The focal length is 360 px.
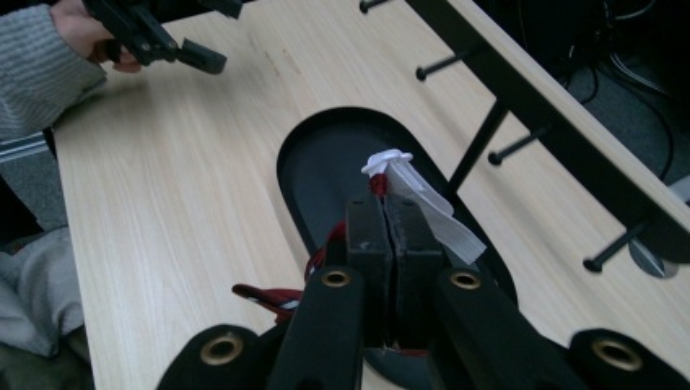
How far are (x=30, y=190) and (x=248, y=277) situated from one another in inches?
44.38

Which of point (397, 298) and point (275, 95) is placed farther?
point (275, 95)

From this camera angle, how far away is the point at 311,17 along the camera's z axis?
0.520 m

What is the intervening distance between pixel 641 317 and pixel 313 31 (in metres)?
0.509

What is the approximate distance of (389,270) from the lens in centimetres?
7.6

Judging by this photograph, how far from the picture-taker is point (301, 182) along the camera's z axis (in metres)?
0.381

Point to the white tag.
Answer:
[423,202]

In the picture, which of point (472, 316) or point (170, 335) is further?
point (170, 335)

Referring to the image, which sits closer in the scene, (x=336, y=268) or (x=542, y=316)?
(x=336, y=268)

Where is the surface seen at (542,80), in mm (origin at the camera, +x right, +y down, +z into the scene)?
(110, -63, 194)

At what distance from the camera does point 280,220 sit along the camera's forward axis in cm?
36.2

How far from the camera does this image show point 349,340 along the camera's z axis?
54 millimetres

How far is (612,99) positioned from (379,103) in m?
1.531

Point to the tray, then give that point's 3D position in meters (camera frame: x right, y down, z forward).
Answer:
(326, 174), at (-0.020, -0.022, 0.387)

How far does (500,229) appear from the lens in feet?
1.213

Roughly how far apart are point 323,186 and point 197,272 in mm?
149

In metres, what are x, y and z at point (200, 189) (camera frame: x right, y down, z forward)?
(-0.152, -0.006, 0.374)

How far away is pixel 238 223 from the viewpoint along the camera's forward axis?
358mm

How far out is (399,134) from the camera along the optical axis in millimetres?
396
